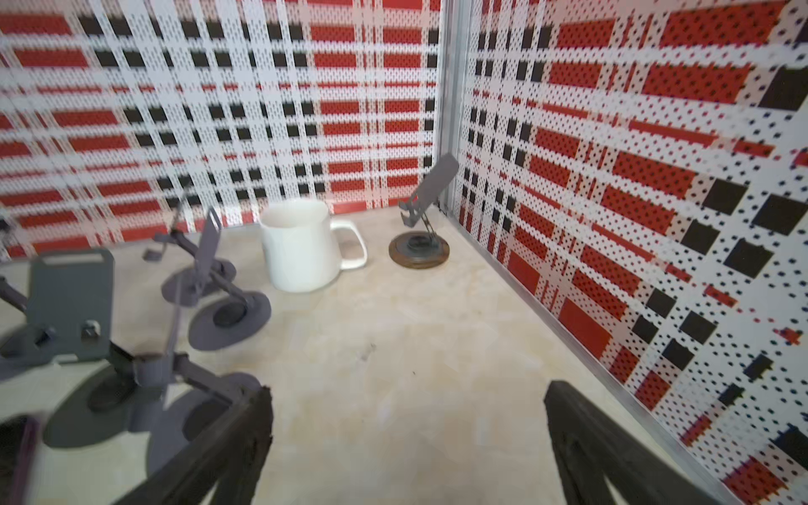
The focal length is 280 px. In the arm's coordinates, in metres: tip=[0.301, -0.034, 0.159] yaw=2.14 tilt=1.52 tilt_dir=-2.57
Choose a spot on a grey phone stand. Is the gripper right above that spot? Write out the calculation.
Grey phone stand: pixel (419, 249)
Going straight down, the gripper lands: below the picture
Offset right in the picture ≈ 0.018 m
Offset up in the picture ≈ 0.310 m
Picture right, in the arm's axes = (cos(yaw), sin(yaw)) = (cos(2.14), sin(2.14)) = (-0.539, 0.842)
Picture up, in the arm's axes = (-sin(yaw), cos(yaw)) = (-0.842, -0.539)
Move = offset right * picture right + offset up * picture up = 0.018 * (-0.539, 0.842) + 0.310 * (-0.842, -0.539) = (-0.271, -0.152) m
Goal = tip + move = (0.301, -0.034) + (-0.271, -0.152) = (0.030, -0.186) m
Distance to move = sqrt((-0.271)^2 + (-0.152)^2) = 0.311 m
Lined up (within 0.02 m)? 0.311 >= 0.02, so no
